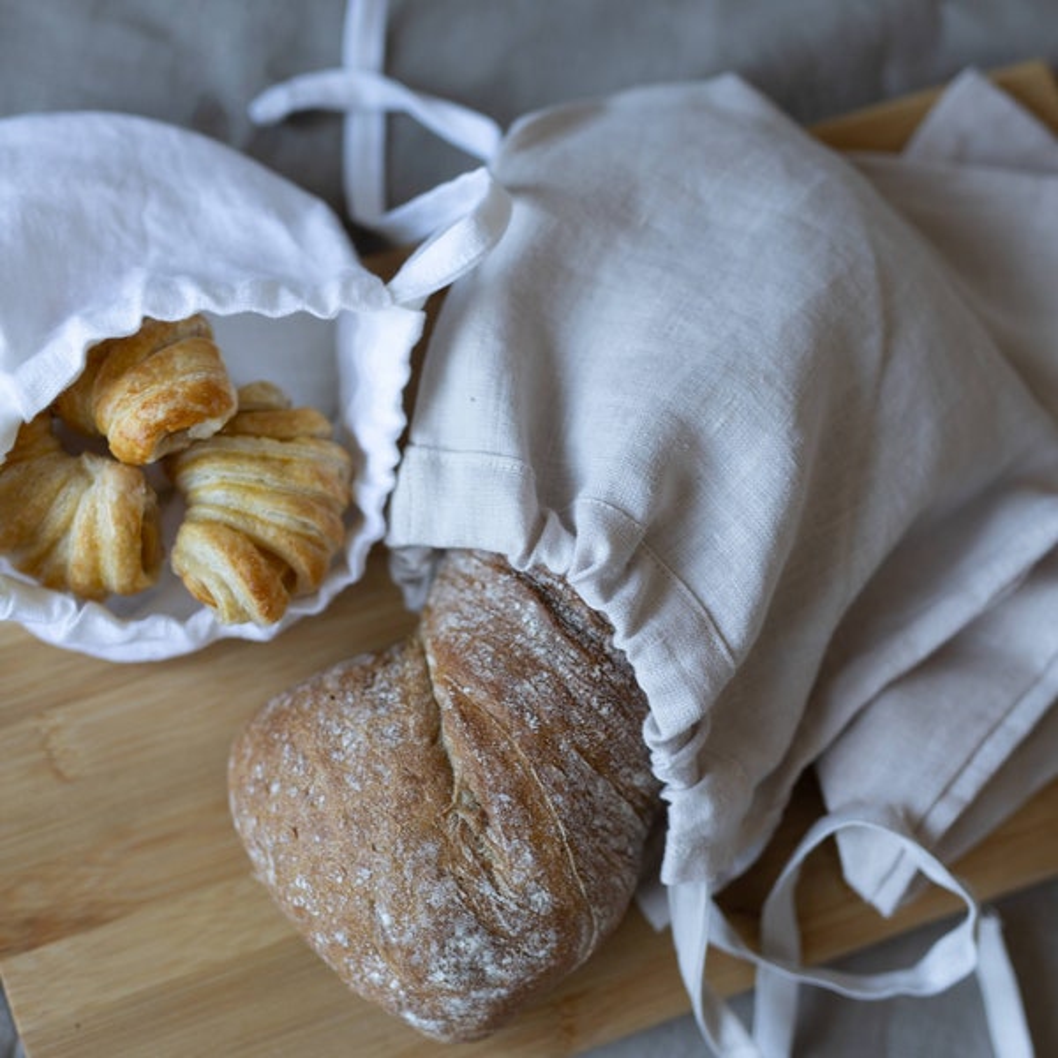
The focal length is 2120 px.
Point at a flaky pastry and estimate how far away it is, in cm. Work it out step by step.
Position in the image: (260, 508)
Edge pixels: (230, 623), (288, 401)
Apparent span = √((288 - 230)² + (623 - 401)²) = 229 px
Real span ≈ 8.2 cm
Depth = focal length · real span / apparent span = 2120 · 8.2 / 229 = 75.9 cm
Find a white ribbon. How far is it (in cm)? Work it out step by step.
Position in the image: (871, 986)
Edge pixels: (678, 954), (1009, 961)
Apparent span = √((1009 - 678)² + (961 - 954)²) = 331 px
Real span ≈ 12.9 cm
Depth = focal length · real span / apparent span = 2120 · 12.9 / 331 = 82.6 cm
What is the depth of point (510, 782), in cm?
73.9
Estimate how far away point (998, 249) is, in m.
0.892
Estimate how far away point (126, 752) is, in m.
0.821
